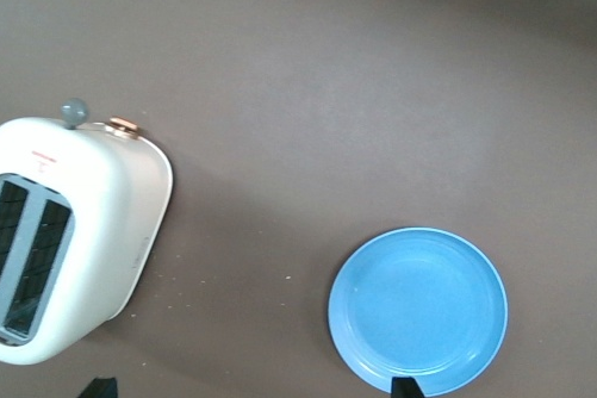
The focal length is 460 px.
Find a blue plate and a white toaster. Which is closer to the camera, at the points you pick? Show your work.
Blue plate: pixel (417, 302), depth ~ 54.0 cm
White toaster: pixel (64, 198), depth ~ 39.5 cm
Comparison: 39.5 < 54.0
Closer: white toaster
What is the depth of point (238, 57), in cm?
52.7
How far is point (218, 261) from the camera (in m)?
0.557
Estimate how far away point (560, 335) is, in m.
0.537
